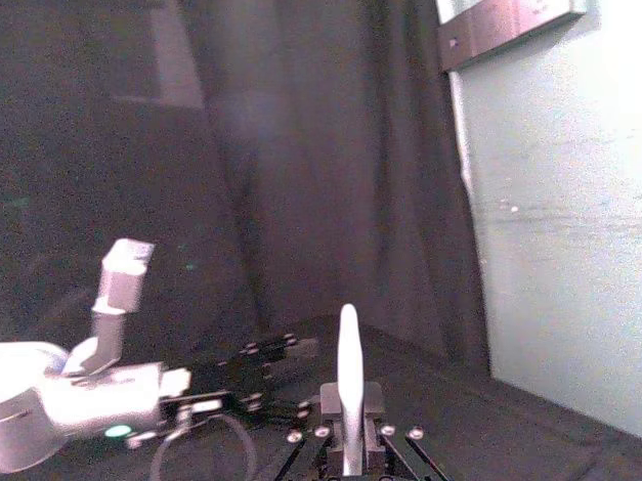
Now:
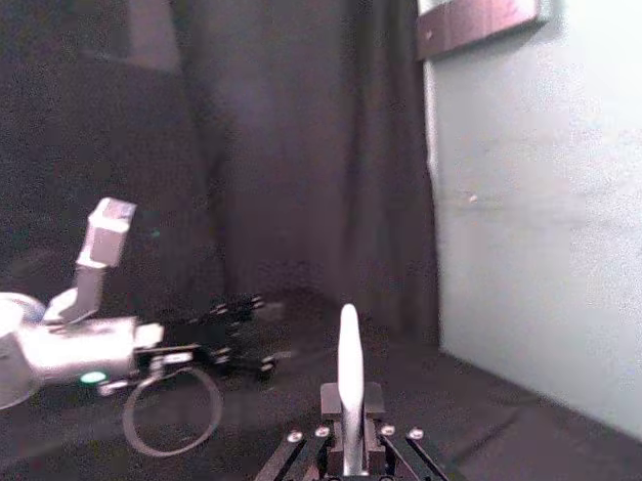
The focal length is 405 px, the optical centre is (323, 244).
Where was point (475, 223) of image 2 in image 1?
[519, 235]
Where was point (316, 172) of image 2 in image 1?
[345, 194]
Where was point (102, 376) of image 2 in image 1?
[128, 429]
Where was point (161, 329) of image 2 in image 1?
[188, 374]
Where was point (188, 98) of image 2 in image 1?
[212, 130]
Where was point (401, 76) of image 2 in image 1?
[427, 88]
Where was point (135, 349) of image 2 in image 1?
[161, 398]
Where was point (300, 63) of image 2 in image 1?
[321, 86]
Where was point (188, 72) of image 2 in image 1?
[211, 104]
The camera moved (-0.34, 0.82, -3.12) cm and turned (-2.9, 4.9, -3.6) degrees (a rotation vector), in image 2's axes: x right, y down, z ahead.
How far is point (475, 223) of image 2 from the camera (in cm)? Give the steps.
Same point in image 1: (519, 235)
Lens distortion: small
With the camera's turn undone = (519, 235) rotated by (2.9, -4.9, 3.6) degrees = (479, 226)
Parallax in x = 479 - 475 = 4 px, too small to triangulate
Depth by eye: about 84.2 cm
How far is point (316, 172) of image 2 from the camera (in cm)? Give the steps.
Same point in image 1: (345, 194)
Lens distortion: small
With the camera's turn undone = (345, 194) rotated by (2.9, -4.9, 3.6) degrees = (314, 174)
Parallax in x = 314 - 316 = -2 px, too small to triangulate
Depth by eye: about 88.0 cm
